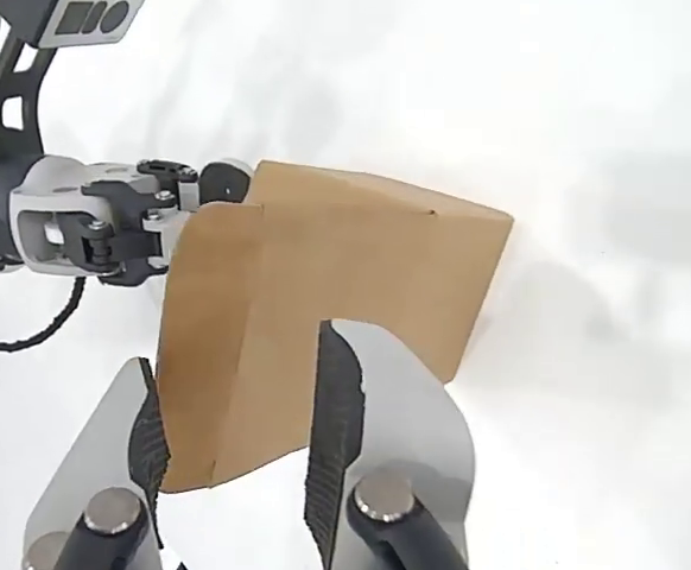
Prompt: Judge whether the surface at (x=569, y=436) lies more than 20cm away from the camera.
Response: Yes

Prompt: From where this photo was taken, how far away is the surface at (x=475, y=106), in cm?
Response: 27.0cm from the camera.

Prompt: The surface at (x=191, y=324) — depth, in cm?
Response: The camera is 12.9cm from the surface at (x=191, y=324).

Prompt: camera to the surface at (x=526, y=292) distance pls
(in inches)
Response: I'd estimate 10.3in.

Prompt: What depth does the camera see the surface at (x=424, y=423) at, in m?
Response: The depth is 0.094m.

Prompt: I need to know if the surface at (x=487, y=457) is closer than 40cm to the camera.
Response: Yes

